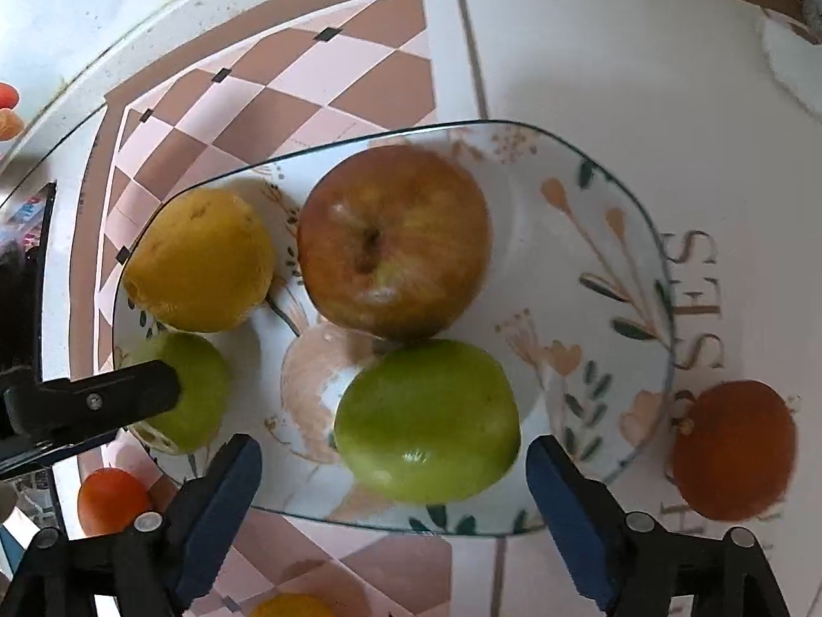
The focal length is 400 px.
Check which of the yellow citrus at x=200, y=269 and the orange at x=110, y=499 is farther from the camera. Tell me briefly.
That's the orange.

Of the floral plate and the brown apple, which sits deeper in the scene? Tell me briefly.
Looks like the floral plate.

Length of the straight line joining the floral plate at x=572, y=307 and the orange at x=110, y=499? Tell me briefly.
Looks like 28.1 centimeters.

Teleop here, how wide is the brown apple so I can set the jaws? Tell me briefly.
Best guess: 6.1 centimeters.

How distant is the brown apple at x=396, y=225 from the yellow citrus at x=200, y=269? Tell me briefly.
Estimated: 7.8 centimeters.

